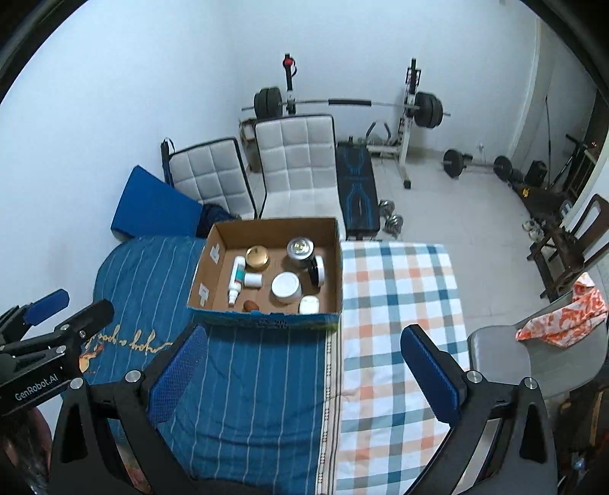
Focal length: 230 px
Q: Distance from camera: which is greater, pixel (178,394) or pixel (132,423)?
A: pixel (178,394)
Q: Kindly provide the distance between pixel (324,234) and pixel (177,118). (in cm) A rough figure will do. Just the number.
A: 104
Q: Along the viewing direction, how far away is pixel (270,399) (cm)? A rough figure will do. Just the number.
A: 43
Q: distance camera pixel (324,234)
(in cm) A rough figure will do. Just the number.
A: 60
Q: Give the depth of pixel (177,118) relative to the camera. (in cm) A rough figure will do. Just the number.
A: 95
